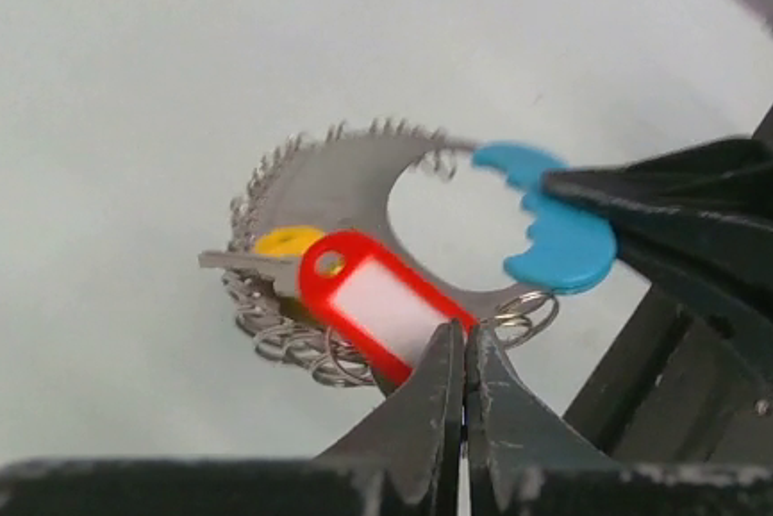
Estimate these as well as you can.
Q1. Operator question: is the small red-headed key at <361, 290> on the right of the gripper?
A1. no

